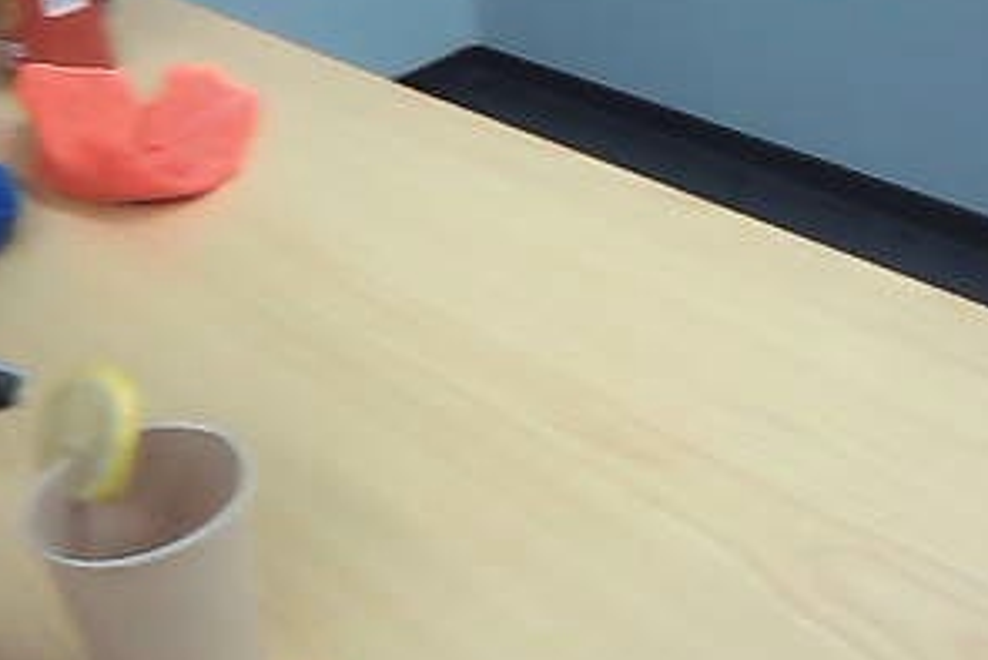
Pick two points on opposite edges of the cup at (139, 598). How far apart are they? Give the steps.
True size: about 6.1 cm
Opposite edges: (77, 625), (253, 550)
Size in pixels = sqrt((253 - 77)^2 + (625 - 550)^2) = 191 px
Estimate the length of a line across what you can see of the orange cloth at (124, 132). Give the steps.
True size: about 13.1 cm
Opposite edges: (38, 132), (252, 132)
Size in pixels = 252 - 38 = 214 px
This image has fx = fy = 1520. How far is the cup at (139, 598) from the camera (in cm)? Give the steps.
Depth = focal length * true size / size in pixels = 1520 * 6.1 / 191 = 48.5 cm
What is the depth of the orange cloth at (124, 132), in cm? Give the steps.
Depth = focal length * true size / size in pixels = 1520 * 13.1 / 214 = 93.0 cm
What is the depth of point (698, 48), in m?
2.520
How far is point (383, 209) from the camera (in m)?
0.879
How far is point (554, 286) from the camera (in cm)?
78.8
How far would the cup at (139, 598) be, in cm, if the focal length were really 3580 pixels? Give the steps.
Depth = focal length * true size / size in pixels = 3580 * 6.1 / 191 = 114.3 cm
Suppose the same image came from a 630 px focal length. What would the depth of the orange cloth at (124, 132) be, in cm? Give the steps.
Depth = focal length * true size / size in pixels = 630 * 13.1 / 214 = 38.6 cm
